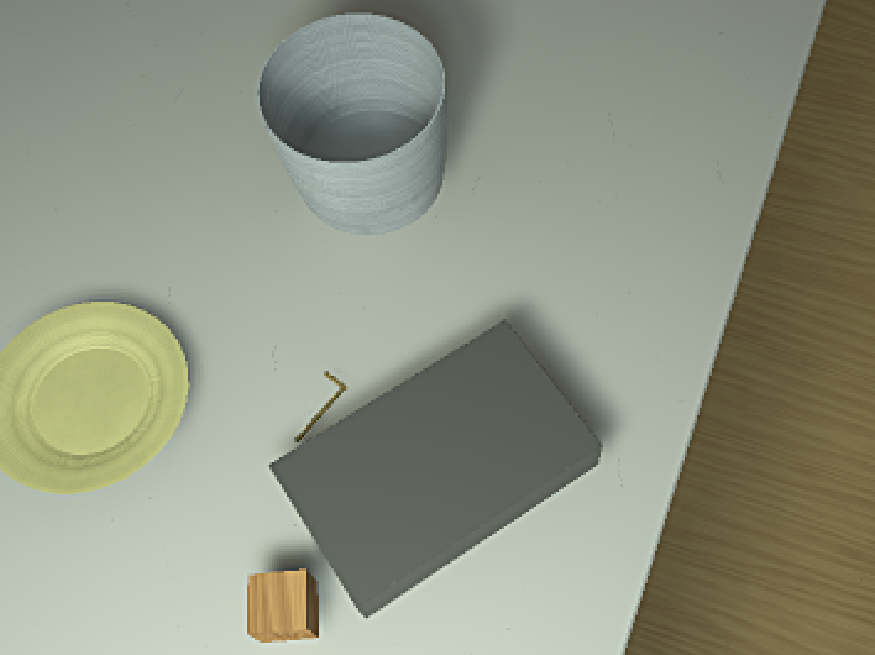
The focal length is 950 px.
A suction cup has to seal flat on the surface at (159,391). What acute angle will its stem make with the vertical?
22°
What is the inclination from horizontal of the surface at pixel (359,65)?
85°
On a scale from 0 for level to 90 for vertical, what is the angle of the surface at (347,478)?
0°
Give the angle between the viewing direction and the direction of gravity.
28°
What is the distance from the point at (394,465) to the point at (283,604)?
11.2 centimeters
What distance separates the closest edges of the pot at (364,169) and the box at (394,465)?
12.3 centimeters
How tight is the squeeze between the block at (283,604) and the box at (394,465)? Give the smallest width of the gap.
1.4 centimeters
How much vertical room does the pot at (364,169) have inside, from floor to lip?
9.5 centimeters
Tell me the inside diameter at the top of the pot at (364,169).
13.0 centimeters
